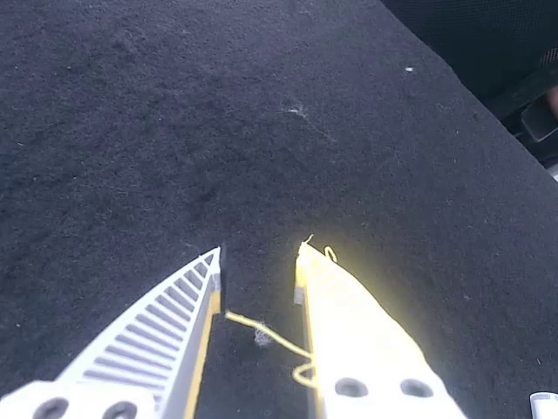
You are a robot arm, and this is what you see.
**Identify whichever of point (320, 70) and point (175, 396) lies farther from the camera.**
The farther one is point (320, 70).

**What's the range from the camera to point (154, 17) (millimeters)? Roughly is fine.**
It's about 240 millimeters away.

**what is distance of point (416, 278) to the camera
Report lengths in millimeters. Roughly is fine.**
That's 243 millimeters.

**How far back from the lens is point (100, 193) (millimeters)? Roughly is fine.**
181 millimeters or so.

